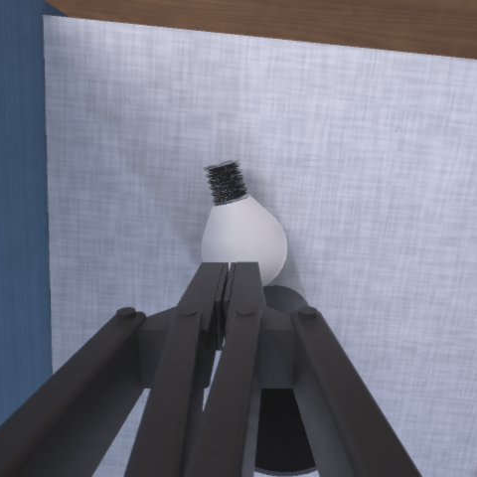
Relative to the gripper, the point at (155, 231) is on the left.
To line the gripper up with the point at (71, 47), it should move 11.7 centimetres left and 10.9 centimetres up.
The bulb is located 11.0 centimetres from the end effector's fingertips.
Only counting the approach direction, the point at (71, 47) is forward of the fingertip plane by 16.0 centimetres.
